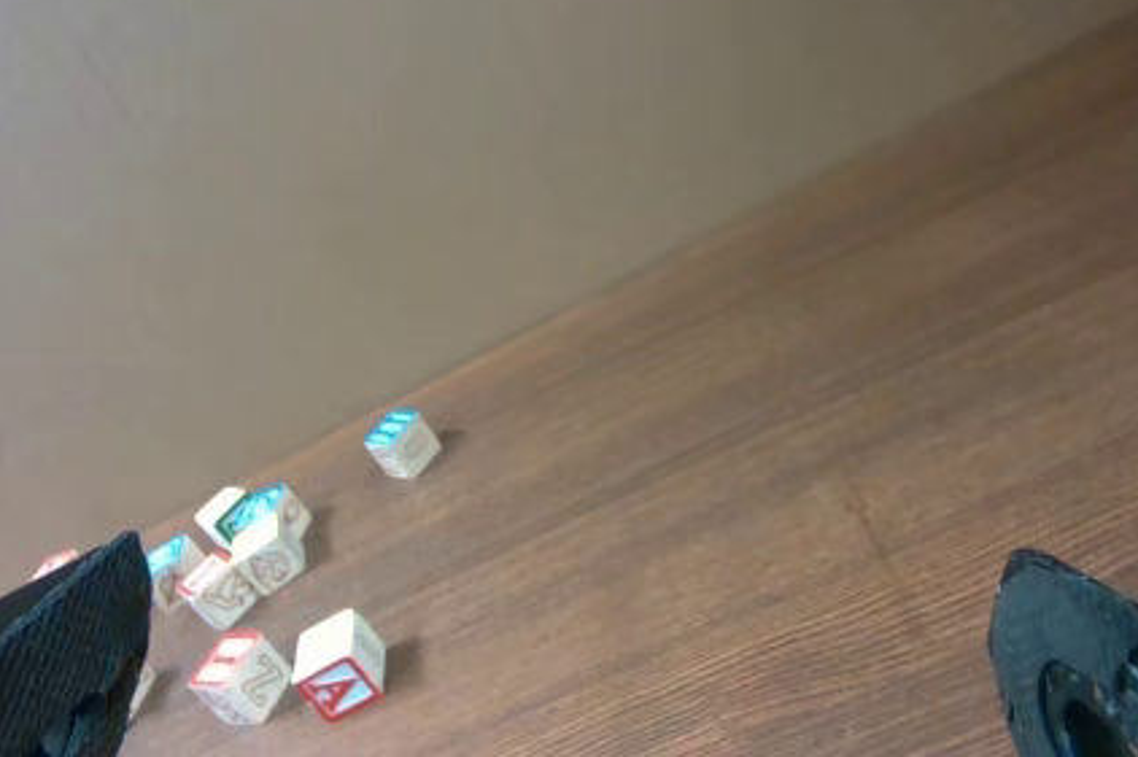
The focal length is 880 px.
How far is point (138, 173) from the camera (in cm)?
58.1
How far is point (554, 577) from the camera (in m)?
0.40
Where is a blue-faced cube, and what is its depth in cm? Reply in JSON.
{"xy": [403, 445], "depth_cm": 53.7}
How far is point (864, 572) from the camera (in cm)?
31.5
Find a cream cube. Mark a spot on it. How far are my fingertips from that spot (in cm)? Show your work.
Where the fingertips would meet: at (569, 590), depth ≈ 9.5 cm
Cream cube: at (241, 680), depth ≈ 40.5 cm
Forward = object depth - fingertip depth = 40.5 - 9.5 = 31.0 cm
Right of the fingertips ≈ -15.4 cm
Down from the fingertips ≈ 15.7 cm
Straight-line distance = √(forward² + right² + down²) = √(31.0² + (-15.4)² + 15.7²) = 38.0 cm
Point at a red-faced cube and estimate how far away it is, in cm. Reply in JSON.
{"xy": [217, 591], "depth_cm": 49.2}
